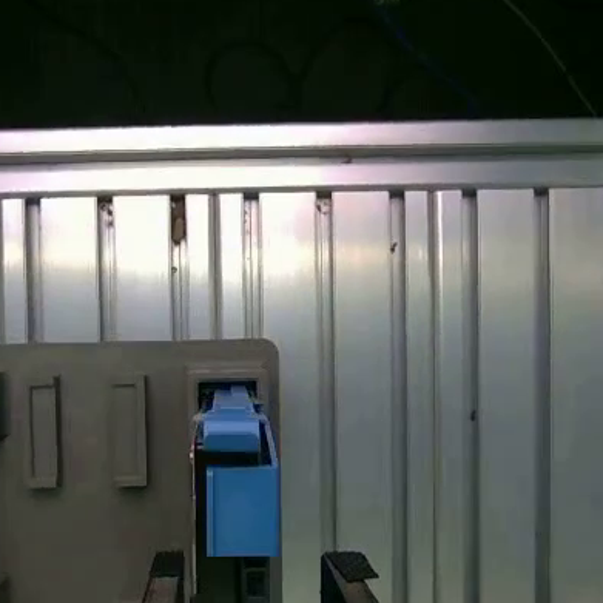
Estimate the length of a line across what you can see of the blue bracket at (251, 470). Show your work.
Physical size ≈ 2.1 cm
Edges: (207, 473), (278, 469)
Size in the image = sqrt((278 - 207)^2 + (473 - 469)^2) = 71 px
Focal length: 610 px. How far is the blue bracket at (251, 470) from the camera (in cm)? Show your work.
Distance = focal length * physical size / size in the image = 610 * 2.1 / 71 = 18.0 cm
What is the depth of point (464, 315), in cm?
34.0
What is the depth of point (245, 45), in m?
1.145
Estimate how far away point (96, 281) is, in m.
0.337
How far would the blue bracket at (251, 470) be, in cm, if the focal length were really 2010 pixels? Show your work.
Distance = focal length * physical size / size in the image = 2010 * 2.1 / 71 = 59.5 cm
